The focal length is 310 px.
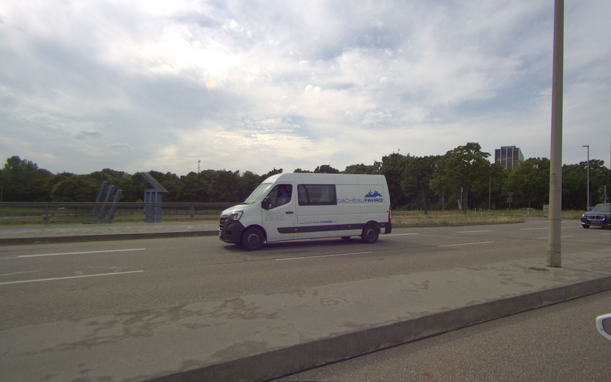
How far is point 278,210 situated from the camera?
9.92 meters

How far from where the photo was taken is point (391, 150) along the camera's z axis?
68.4m

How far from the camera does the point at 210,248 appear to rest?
9381mm

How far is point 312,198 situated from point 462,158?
41.0 m

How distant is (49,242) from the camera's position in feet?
36.0

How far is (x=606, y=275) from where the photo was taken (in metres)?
5.33

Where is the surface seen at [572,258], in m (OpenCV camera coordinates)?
(5.66, 1.34, 6.72)

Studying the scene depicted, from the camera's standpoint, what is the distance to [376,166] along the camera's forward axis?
227 feet

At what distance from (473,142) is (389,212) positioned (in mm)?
42369

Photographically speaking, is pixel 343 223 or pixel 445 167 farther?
pixel 445 167

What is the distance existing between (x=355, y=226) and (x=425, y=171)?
49909 millimetres

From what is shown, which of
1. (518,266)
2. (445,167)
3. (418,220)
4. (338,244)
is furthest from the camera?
(445,167)

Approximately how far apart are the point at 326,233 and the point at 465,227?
11.7m

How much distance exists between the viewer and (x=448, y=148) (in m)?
48.4

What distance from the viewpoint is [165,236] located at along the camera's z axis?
12.8 m

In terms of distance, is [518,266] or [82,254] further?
[82,254]

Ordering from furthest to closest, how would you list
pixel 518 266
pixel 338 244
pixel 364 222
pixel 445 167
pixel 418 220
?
1. pixel 445 167
2. pixel 418 220
3. pixel 364 222
4. pixel 338 244
5. pixel 518 266

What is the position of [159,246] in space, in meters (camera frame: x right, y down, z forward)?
(-4.65, 1.62, 9.85)

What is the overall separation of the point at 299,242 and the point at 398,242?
3470mm

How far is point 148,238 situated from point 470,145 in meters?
46.7

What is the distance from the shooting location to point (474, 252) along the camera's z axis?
343 inches

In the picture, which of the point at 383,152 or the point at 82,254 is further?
the point at 383,152

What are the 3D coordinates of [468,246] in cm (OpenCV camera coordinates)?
(508, 163, 992)
